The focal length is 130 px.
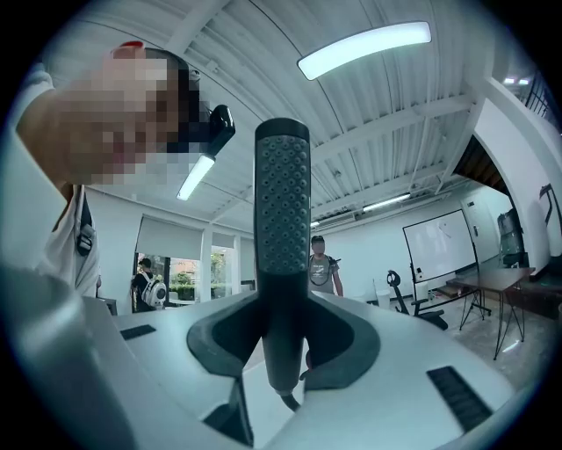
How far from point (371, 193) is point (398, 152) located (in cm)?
106.3

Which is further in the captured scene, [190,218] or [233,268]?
[233,268]

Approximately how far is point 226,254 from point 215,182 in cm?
225.8

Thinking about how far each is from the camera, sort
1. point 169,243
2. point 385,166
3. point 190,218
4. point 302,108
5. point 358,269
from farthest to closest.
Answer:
point 358,269, point 190,218, point 169,243, point 385,166, point 302,108

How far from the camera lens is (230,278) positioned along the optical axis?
357.8 cm

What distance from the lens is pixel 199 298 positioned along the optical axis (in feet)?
8.94

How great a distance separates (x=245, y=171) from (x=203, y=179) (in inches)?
29.87

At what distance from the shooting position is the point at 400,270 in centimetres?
288.5

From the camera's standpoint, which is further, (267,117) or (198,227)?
(198,227)

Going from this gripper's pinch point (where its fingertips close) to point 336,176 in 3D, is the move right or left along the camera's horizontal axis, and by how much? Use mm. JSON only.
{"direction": "right", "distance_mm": 949}

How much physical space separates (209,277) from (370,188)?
4.33 m

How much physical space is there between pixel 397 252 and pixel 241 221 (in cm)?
458.6

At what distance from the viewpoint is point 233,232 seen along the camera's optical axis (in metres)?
3.82

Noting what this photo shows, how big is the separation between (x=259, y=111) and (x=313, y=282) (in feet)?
6.56

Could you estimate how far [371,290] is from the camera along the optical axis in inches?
127.87

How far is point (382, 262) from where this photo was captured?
325.4cm

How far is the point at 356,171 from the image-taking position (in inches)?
83.18

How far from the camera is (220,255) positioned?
348.0 centimetres

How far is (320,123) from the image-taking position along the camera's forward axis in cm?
128.1

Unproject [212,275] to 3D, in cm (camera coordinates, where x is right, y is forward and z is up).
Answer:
(-191.8, 316.5, -128.6)

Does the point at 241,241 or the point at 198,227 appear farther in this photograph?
the point at 241,241

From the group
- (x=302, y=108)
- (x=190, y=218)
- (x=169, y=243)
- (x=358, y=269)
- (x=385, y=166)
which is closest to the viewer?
(x=302, y=108)

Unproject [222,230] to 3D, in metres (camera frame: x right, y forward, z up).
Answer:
(-1.735, 3.540, -0.098)

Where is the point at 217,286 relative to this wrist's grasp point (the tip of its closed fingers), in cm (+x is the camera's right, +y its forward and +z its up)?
(-181.0, 310.4, -157.3)

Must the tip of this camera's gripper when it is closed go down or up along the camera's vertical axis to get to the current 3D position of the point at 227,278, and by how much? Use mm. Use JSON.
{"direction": "down", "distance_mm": 1411}

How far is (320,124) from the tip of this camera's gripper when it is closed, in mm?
1779

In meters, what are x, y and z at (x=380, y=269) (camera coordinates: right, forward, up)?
(2.787, 3.242, -1.217)
